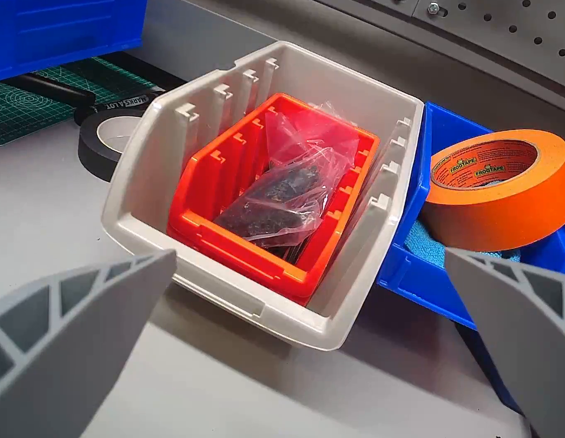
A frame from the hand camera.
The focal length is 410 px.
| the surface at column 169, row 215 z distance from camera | 0.267 m |
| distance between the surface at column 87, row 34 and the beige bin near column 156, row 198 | 0.190 m |
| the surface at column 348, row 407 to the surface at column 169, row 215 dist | 0.176 m |
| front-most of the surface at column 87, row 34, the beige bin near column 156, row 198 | The beige bin near column 156, row 198 |
